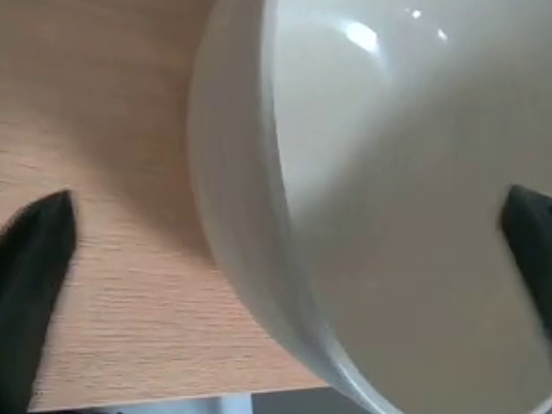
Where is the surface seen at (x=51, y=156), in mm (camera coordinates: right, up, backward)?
(-49, 11, -125)

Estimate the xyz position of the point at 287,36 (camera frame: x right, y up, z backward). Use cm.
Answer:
(0.3, 4.9, -17.2)

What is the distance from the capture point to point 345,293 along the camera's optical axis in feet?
0.582

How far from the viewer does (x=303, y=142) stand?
177mm

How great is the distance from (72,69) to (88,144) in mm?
17

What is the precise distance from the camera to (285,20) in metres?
0.170

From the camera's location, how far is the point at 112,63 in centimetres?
13.5

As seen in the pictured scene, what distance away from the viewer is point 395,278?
186 millimetres

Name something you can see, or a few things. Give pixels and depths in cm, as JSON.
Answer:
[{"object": "deep cream bowl", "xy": [431, 174], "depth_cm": 19.8}]

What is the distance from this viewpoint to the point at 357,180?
188mm

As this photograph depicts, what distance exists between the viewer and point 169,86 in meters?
0.145

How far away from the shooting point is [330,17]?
0.179 metres
